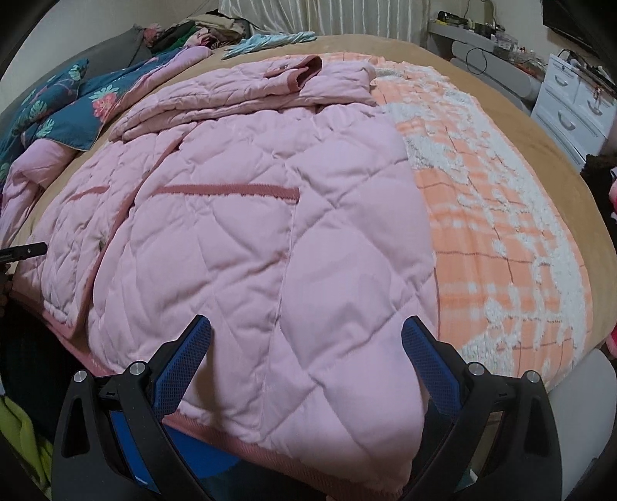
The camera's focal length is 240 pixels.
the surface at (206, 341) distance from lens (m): 0.104
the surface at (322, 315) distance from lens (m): 0.109
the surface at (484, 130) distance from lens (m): 0.264
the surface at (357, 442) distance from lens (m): 0.074
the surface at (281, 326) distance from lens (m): 0.115
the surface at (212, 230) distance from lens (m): 0.147
